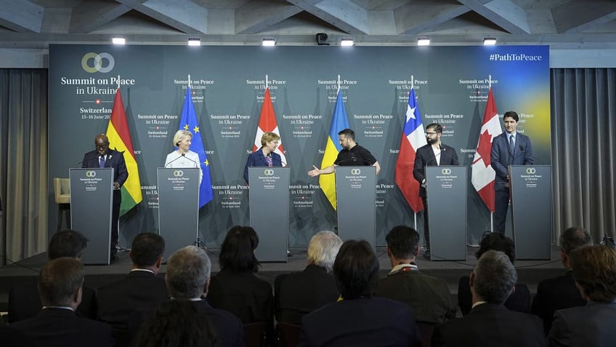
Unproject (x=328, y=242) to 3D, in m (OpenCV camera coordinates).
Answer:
(0.13, 0.42, 3.31)

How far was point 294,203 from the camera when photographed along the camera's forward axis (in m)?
7.89

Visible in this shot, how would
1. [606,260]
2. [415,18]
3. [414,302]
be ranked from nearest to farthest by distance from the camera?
[606,260] → [414,302] → [415,18]

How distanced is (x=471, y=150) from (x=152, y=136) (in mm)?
4632

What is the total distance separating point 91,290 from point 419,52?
628 centimetres

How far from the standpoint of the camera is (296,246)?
7.77 metres

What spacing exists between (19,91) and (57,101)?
76 centimetres

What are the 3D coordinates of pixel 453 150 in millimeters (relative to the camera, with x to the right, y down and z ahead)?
(1829, -292, 6867)

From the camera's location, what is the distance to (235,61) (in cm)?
797

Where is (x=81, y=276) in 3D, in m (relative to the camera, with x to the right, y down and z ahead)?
(-0.98, 0.45, 2.36)

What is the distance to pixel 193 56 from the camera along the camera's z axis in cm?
795

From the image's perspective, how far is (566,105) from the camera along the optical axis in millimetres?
8336

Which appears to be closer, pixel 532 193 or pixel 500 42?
pixel 532 193

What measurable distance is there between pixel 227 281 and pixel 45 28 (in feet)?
20.0

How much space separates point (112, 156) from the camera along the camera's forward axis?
6.58 meters

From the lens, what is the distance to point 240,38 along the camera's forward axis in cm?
796

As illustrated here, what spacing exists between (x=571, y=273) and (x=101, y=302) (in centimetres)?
264

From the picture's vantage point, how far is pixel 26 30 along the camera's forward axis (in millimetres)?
7402

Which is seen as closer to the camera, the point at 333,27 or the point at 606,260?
the point at 606,260

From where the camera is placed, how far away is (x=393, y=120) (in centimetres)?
800

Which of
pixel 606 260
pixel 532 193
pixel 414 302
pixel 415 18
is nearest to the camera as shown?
pixel 606 260

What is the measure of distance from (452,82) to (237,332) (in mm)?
6506

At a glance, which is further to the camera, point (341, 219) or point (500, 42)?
point (500, 42)
